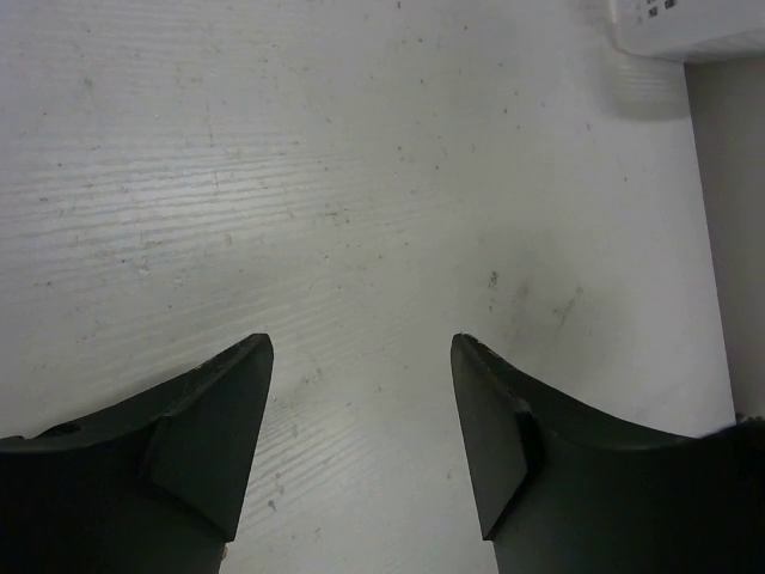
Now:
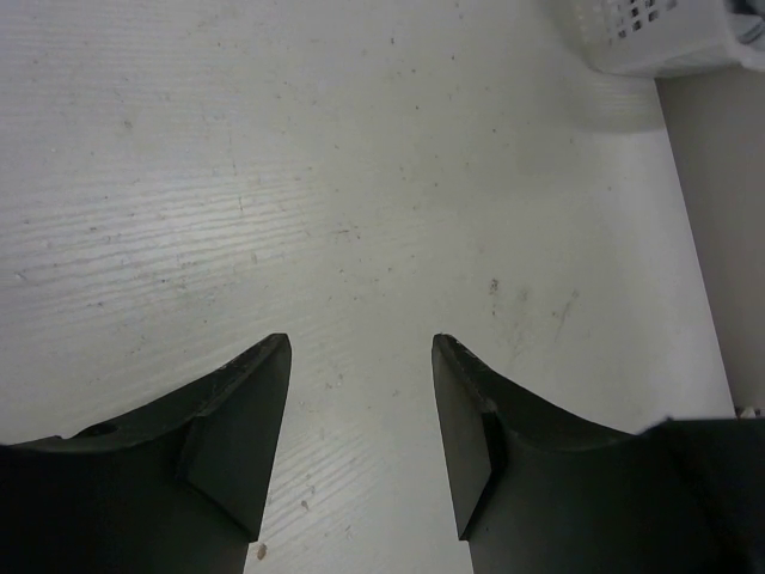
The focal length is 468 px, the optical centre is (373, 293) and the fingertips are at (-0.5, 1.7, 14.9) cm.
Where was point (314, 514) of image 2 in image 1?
[282, 515]
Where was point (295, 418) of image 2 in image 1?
[266, 414]
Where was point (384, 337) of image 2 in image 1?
[369, 330]
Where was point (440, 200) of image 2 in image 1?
[440, 184]
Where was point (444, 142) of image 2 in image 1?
[449, 121]
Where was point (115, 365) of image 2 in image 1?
[64, 351]
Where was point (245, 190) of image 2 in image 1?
[222, 164]
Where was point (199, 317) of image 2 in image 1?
[163, 302]
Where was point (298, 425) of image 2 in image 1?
[269, 421]
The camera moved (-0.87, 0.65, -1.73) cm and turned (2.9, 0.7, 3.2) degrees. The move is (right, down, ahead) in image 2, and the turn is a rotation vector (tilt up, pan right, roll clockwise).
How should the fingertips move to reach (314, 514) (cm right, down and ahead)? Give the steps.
Match in image 1: (282, 515)
Lens distortion: small
Without the rotation = (282, 515) rotated by (-2.9, -0.7, -3.2) degrees = (287, 550)
Disparity in y = 550 - 514 = 36 px
Pixels from centre = 550 - 293 = 257 px
Depth = (focal length * move down - pixels from centre * move ahead) / disparity = (468 * 0.65 - 257 * (-1.73)) / 36 = (304.2 - (-444.61)) / 36 = 748.81 / 36 = 20.8 cm
Right of the camera = (x - centre x) * depth / focal length = (314 - 373) * 20.8 / 468 = -2.6 cm
Down from the camera = (y - centre y) * depth / focal length = (514 - 293) * 20.8 / 468 = 9.8 cm
Offset = (right, down, depth) - fingertips = (-2.6, 9.8, 20.8) - (-0.5, 1.7, 14.9) = (-2.1, 8.1, 5.9) cm
If I closed now, would that point be between the fingertips? no
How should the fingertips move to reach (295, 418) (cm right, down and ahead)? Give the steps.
Match in image 1: (266, 414)
Lens distortion: small
Without the rotation = (266, 414) rotated by (-2.9, -0.7, -3.2) degrees = (266, 446)
Disparity in x = 266 - 295 = -29 px
Pixels from centre = 266 - 373 = -107 px
Depth = (focal length * move right - pixels from centre * move ahead) / disparity = (468 * (-0.87) - (-107) * (-1.73)) / (-29) = (-407.16 - 185.11) / (-29) = -592.27 / (-29) = 20.4 cm
Right of the camera = (x - centre x) * depth / focal length = (295 - 373) * 20.4 / 468 = -3.4 cm
Down from the camera = (y - centre y) * depth / focal length = (418 - 293) * 20.4 / 468 = 5.4 cm
Offset = (right, down, depth) - fingertips = (-3.4, 5.4, 20.4) - (-0.5, 1.7, 14.9) = (-2.9, 3.7, 5.5) cm
If I closed now, would that point be between the fingertips? no
